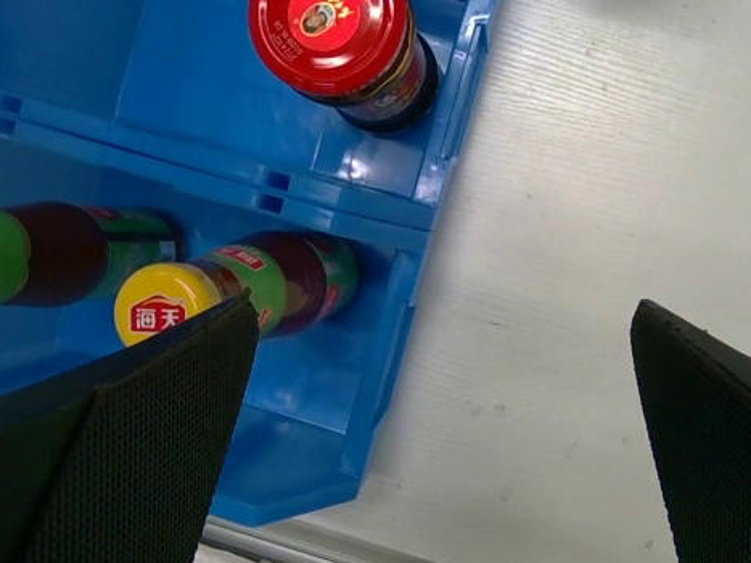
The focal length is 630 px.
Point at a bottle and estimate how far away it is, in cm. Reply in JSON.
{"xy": [44, 254], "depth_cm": 28.0}
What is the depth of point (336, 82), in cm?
25.5
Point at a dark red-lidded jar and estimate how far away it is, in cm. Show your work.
Pixel: (333, 31)
Endpoints: (265, 63), (412, 10)
Size in pixels = √((412 − 265)² + (63 − 10)²) = 156 px
True size ≈ 6.4 cm
Depth = focal length × true size / size in pixels = 630 × 6.4 / 156 = 25.8 cm
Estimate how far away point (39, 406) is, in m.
0.083
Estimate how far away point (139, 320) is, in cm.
20.4
